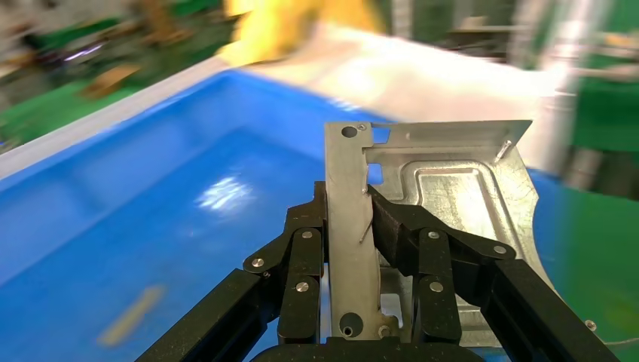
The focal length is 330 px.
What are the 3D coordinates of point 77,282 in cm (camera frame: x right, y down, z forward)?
(-21.1, 8.5, 28.3)

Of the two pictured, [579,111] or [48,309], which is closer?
[48,309]

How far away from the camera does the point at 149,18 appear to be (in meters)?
2.852

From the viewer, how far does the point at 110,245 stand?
1.018 ft

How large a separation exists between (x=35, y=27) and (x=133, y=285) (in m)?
3.190

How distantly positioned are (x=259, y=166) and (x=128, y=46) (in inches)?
126.46

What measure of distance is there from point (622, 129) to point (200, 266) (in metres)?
1.331

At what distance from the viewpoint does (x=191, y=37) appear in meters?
3.037

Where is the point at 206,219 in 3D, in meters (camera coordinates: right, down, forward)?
(-0.114, 0.034, 0.330)

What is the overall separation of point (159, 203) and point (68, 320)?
12.9cm

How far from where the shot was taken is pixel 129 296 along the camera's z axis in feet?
0.892

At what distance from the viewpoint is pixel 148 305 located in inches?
10.46

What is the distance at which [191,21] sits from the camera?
308.1 cm

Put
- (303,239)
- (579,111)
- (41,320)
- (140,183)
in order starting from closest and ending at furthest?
(303,239) → (41,320) → (140,183) → (579,111)

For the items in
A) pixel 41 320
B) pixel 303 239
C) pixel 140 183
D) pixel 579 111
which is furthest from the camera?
pixel 579 111

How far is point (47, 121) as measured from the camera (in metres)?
1.976

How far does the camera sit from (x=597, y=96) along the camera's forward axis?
104.9 cm

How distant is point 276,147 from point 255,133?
0.142ft

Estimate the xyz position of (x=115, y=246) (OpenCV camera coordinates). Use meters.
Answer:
(-0.194, 0.058, 0.309)

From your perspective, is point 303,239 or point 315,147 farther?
point 315,147

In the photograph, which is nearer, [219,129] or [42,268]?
[42,268]

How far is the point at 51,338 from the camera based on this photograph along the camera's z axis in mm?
249

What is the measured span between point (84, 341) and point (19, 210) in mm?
128
